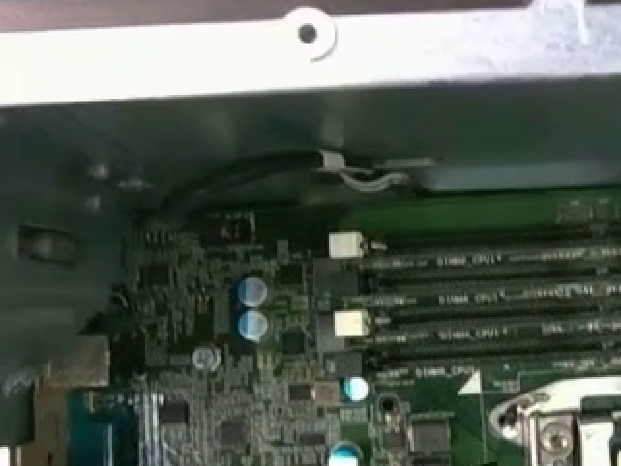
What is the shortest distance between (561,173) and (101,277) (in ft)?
0.368

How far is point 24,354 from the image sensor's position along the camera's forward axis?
15.4 centimetres

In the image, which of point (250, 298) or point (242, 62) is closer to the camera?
point (242, 62)

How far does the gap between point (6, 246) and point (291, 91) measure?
7.8 cm

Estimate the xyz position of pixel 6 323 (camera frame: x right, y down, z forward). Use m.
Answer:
(-0.051, 0.015, 0.141)

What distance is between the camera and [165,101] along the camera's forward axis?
7.4cm

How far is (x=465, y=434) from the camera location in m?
0.208

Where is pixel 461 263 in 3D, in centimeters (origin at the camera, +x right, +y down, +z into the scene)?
(4.2, 0.9, 21.1)

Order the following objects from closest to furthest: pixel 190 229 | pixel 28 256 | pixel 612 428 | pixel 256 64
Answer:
pixel 256 64, pixel 28 256, pixel 612 428, pixel 190 229

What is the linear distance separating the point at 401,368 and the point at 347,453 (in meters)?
0.027

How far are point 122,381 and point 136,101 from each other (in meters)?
0.159

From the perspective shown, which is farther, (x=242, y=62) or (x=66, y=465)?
(x=66, y=465)

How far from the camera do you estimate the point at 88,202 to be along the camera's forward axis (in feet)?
0.517

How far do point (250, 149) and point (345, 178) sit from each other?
0.042 meters

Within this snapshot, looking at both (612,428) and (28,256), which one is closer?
(28,256)

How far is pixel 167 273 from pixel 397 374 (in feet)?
0.229

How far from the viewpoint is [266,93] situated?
0.234ft

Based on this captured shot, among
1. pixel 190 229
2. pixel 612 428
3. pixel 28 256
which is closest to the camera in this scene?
pixel 28 256

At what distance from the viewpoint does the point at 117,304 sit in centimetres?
22.1

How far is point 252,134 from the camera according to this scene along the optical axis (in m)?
0.144

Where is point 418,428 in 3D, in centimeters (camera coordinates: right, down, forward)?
(2.9, 5.2, 20.6)

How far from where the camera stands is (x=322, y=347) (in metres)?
0.207

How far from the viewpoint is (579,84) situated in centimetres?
7.1
